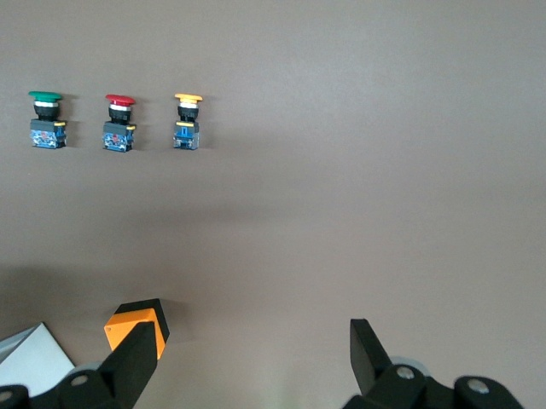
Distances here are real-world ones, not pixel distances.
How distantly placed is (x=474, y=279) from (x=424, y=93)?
1.129 feet

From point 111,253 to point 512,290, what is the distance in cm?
71.6

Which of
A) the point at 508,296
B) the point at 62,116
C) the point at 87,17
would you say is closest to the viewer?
the point at 87,17

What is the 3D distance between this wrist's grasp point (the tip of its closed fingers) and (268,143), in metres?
0.382

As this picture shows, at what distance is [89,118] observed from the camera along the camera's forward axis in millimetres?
491

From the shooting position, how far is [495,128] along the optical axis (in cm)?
51.9

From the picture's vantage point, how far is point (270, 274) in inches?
22.52

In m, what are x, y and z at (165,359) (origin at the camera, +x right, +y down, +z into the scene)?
(-0.203, 0.286, 0.611)

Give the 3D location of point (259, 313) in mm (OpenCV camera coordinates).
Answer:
(-27, 193, 592)

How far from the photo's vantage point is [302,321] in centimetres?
60.0

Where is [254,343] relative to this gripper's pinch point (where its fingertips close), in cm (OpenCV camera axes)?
(-2.7, 19.6, 44.5)

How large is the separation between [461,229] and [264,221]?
0.338 metres

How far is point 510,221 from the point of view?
1.847 ft

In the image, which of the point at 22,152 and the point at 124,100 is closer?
the point at 124,100

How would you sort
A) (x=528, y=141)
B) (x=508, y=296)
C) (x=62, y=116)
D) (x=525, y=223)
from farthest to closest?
(x=508, y=296), (x=525, y=223), (x=528, y=141), (x=62, y=116)

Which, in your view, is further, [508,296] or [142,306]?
[508,296]

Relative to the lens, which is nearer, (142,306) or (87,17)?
(87,17)

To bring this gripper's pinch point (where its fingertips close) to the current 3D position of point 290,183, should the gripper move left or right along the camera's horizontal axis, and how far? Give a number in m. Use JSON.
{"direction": "right", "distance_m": 0.035}

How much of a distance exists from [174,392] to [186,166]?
44.2 centimetres

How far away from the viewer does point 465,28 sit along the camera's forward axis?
47.8 cm

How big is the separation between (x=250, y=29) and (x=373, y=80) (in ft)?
0.639

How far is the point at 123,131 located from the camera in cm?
47.1

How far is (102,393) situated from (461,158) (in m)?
0.575

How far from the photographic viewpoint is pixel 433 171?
1.754 ft

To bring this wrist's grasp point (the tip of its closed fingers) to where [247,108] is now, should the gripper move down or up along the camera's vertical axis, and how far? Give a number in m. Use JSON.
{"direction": "up", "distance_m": 0.206}

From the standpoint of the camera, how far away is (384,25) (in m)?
0.472

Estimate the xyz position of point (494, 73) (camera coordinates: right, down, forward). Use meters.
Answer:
(0.333, -0.201, 0.497)
